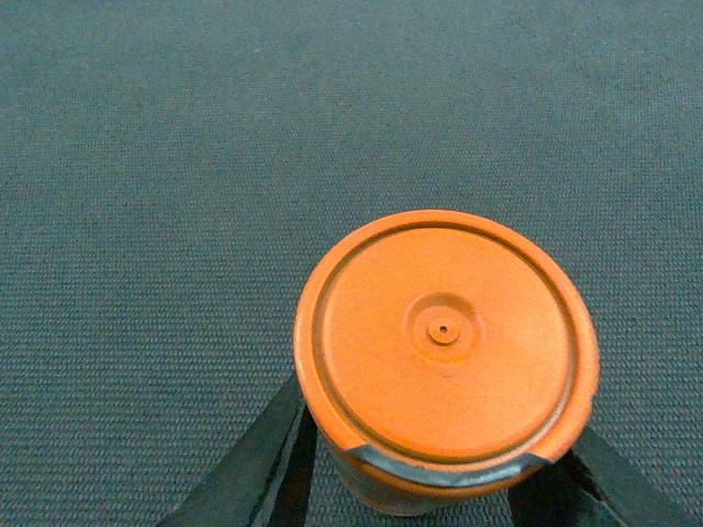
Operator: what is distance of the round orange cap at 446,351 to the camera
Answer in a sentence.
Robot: Relative to the camera, the round orange cap at 446,351 sits at a depth of 2.6 in.
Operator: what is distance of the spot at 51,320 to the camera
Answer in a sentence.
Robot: Relative to the camera, the spot at 51,320 sits at a depth of 6.3 in.
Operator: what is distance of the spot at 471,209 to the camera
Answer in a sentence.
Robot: Relative to the camera, the spot at 471,209 sits at a depth of 7.2 in.
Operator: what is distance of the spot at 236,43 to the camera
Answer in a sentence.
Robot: Relative to the camera, the spot at 236,43 sits at a depth of 10.5 in.
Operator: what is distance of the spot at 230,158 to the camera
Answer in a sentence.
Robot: Relative to the camera, the spot at 230,158 sits at a depth of 8.1 in.
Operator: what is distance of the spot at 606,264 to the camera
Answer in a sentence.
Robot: Relative to the camera, the spot at 606,264 sits at a depth of 6.6 in.
